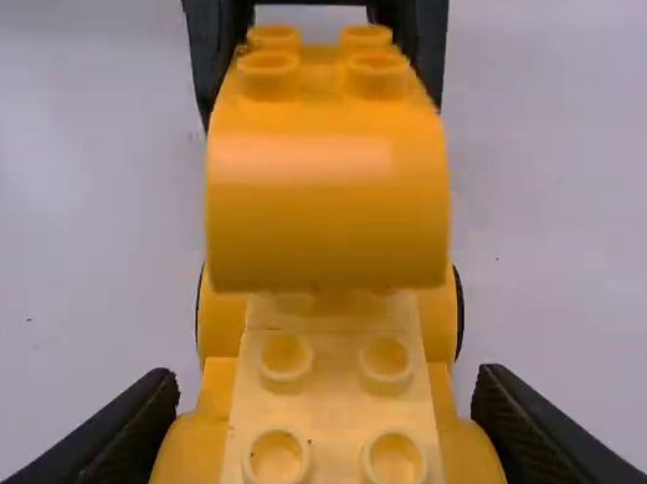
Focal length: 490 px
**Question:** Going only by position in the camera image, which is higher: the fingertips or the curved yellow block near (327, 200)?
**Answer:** the curved yellow block near (327, 200)

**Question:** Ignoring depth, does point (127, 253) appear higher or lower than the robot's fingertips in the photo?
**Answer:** higher

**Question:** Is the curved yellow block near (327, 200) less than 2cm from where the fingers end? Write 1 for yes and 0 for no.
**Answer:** 0

